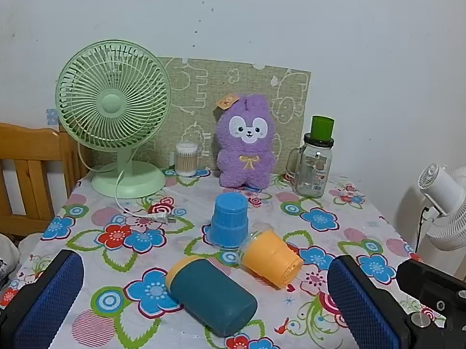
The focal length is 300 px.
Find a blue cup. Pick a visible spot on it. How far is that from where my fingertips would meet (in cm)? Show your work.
Where the fingertips would meet: at (202, 244), depth ≈ 13.1 cm
Blue cup: at (230, 220), depth ≈ 46.0 cm
Ahead = object depth − fingertip depth = 46.0 − 13.1 = 32.9 cm
Right of the fingertips ≈ 4.2 cm
Down from the fingertips ≈ 4.9 cm
Total distance = √(ahead² + right² + down²) = √(32.9² + 4.2² + 4.9²) = 33.5 cm
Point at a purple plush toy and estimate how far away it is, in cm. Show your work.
Position in the image: (244, 147)
Edge pixels: (218, 142), (272, 141)
Apparent size = √((272 − 218)² + (142 − 141)²) = 54 px
True size ≈ 13.0 cm
Depth = focal length × true size / apparent size = 300 × 13.0 / 54 = 72.2 cm
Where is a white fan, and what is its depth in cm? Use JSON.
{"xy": [454, 207], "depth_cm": 64.8}
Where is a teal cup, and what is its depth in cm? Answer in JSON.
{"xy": [213, 296], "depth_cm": 32.1}
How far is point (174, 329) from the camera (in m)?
0.324
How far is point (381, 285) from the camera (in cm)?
38.9
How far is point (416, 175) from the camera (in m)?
0.831
